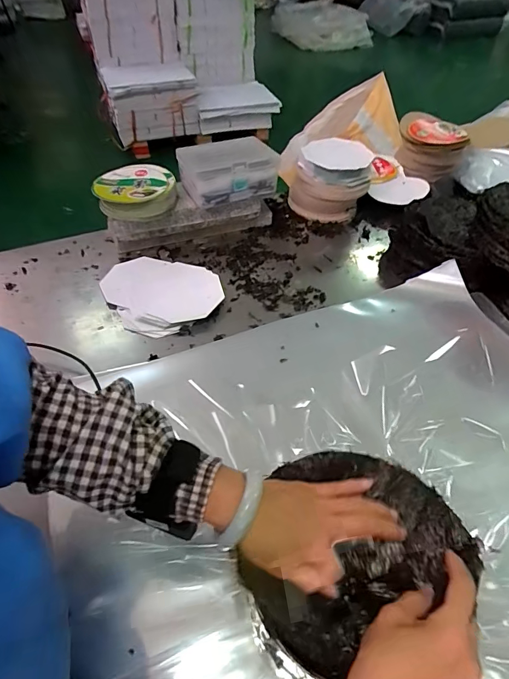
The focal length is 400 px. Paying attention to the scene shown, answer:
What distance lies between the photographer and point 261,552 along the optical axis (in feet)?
1.144

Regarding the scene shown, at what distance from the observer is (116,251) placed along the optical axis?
2.618 feet

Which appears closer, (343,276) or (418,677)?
(418,677)

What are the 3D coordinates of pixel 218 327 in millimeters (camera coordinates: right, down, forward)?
(-60, -20, 682)

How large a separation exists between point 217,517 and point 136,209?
58.2 cm

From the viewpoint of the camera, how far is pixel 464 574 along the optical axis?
32.6 centimetres

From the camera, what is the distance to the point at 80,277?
0.753 metres

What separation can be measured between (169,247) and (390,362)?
0.488 m

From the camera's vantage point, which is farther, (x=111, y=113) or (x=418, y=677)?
(x=111, y=113)

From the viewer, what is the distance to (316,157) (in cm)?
88.3

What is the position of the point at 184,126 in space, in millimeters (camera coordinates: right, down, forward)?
(-398, -1204, 2289)

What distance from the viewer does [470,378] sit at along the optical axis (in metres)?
0.644

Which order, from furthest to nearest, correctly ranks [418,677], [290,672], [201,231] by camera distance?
[201,231] → [290,672] → [418,677]

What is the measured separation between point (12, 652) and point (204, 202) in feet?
2.294

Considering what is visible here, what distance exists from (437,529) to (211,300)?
1.560ft

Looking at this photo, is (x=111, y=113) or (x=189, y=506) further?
(x=111, y=113)

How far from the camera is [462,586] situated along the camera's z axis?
0.319 metres

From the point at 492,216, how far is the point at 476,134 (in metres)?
0.558

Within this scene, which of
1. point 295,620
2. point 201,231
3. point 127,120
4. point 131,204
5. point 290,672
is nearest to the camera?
point 295,620

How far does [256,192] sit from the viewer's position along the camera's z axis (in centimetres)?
80.1

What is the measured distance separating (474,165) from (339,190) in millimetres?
362

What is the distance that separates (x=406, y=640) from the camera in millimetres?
294

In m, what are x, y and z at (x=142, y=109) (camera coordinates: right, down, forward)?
(-0.591, -1.210, 2.124)
